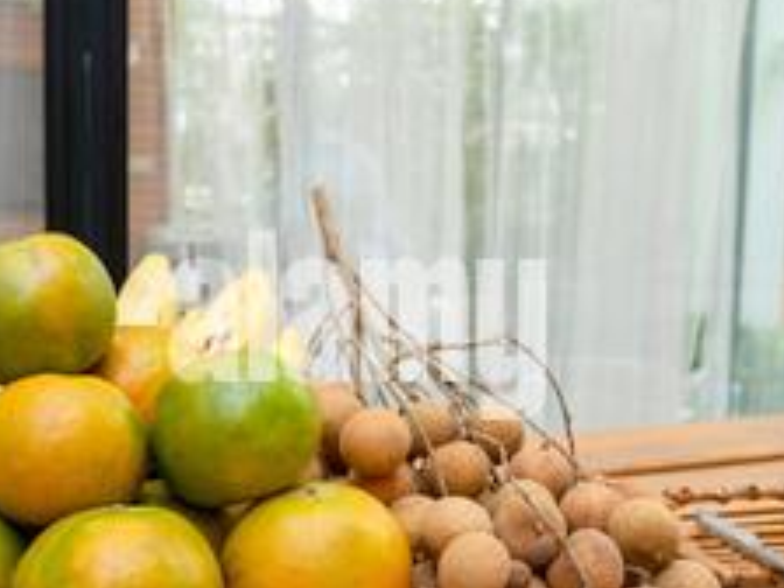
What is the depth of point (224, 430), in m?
0.49
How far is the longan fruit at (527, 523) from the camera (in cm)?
49.4
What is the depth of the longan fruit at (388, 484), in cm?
55.8
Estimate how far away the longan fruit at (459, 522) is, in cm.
49.5
